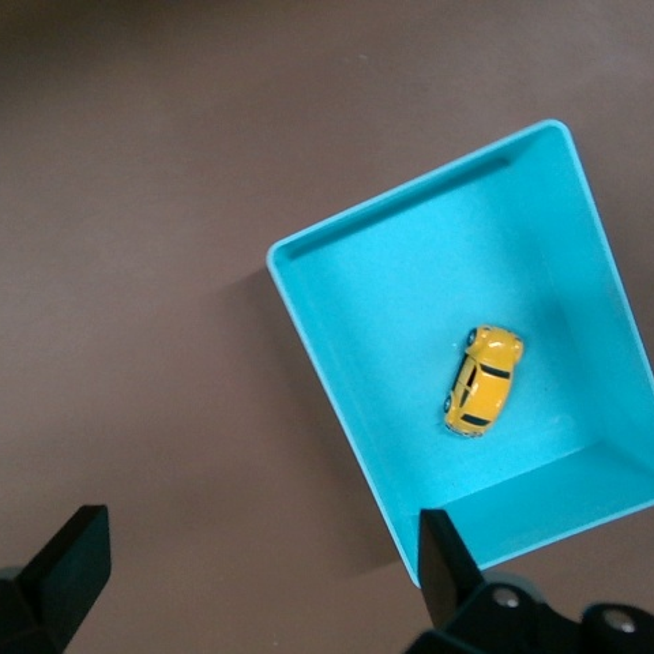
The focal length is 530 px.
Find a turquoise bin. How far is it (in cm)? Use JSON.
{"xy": [493, 239], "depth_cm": 50.3}
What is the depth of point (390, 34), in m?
0.48
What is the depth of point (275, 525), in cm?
55.5
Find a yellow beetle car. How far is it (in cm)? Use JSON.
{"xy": [493, 353], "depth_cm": 49.2}
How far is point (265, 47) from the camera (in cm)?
48.0
